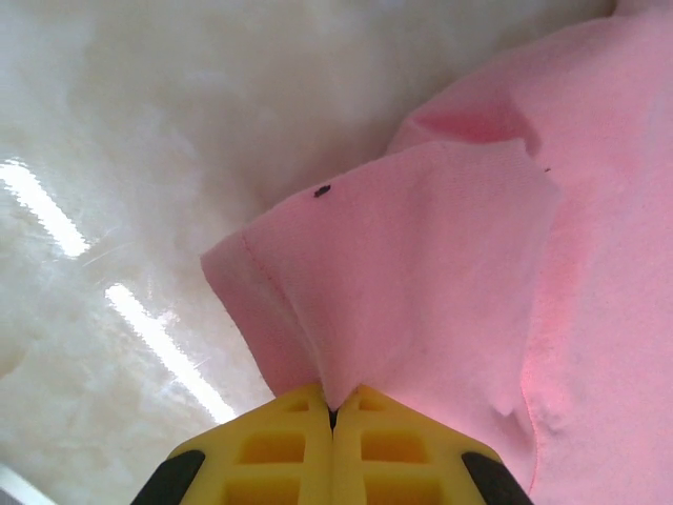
point <208, 247> observed depth (m): 0.12
point <492, 337> rearward offset from point <131, 61> (m): 0.04
distance camera to point <314, 202> (m): 0.10
line length point <208, 247> to point <314, 202> (m): 0.04
